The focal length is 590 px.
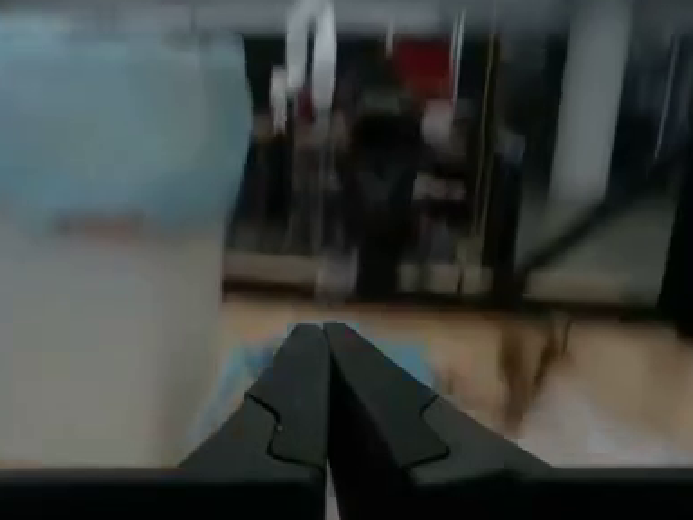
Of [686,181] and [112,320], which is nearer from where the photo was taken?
[112,320]

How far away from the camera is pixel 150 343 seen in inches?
14.52

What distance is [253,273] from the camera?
2.743 ft

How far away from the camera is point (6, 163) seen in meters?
0.305

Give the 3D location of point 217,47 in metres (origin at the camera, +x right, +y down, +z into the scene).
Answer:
(-0.083, -0.136, 0.363)

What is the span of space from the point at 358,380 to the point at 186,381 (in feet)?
1.174

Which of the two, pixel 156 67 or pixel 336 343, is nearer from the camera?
pixel 336 343

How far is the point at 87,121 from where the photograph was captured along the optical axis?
309 millimetres

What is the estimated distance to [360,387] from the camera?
8.0 cm

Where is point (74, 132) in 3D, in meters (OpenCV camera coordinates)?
(-0.151, -0.071, 0.308)

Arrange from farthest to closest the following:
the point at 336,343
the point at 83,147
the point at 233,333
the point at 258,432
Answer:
the point at 233,333 > the point at 83,147 > the point at 336,343 > the point at 258,432

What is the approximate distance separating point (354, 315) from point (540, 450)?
306mm

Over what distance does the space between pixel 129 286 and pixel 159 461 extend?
134 mm

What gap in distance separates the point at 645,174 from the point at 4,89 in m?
0.766

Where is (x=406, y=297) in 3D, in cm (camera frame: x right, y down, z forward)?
(7.5, 4.8, 77.2)

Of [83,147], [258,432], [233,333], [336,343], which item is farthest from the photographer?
[233,333]

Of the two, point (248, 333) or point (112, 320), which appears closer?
point (112, 320)

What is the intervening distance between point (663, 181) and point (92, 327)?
2.424ft

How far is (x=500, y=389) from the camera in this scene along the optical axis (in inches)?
21.66

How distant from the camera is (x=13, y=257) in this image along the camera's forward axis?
0.336 m

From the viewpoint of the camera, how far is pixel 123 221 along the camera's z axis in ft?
1.073

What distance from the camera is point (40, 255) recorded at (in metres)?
0.336

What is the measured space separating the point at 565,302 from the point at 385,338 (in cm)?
26.3
